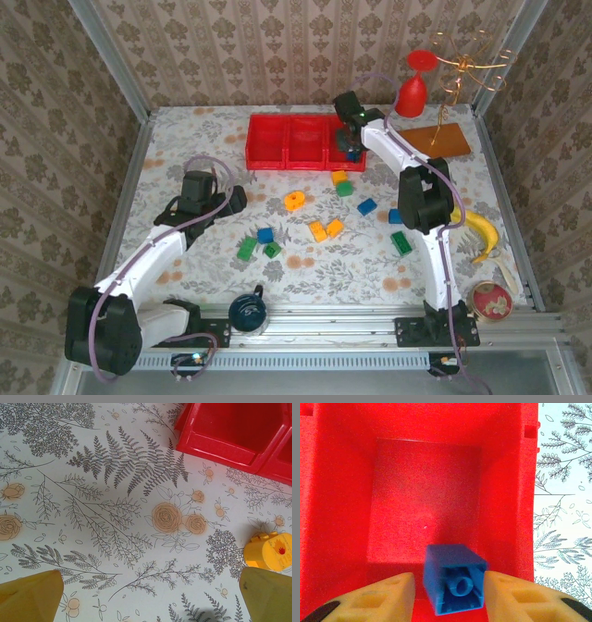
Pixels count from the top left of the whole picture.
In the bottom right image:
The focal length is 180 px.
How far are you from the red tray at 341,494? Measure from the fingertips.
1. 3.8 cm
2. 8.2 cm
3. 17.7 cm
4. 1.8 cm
2. 8.2 cm

